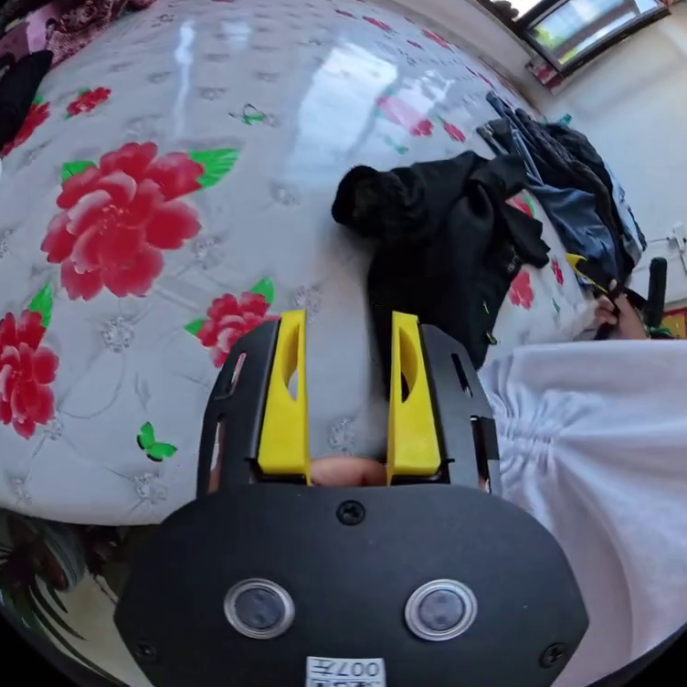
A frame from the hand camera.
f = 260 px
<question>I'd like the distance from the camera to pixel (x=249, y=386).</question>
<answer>About 0.084 meters.</answer>
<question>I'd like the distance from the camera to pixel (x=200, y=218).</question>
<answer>About 0.214 meters.</answer>
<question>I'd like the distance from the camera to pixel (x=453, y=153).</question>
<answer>About 0.412 meters.</answer>
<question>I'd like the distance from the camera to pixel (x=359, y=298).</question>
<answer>About 0.273 meters.</answer>
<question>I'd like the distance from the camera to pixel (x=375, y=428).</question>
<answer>About 0.255 meters.</answer>
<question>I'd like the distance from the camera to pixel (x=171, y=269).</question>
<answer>About 0.200 meters.</answer>
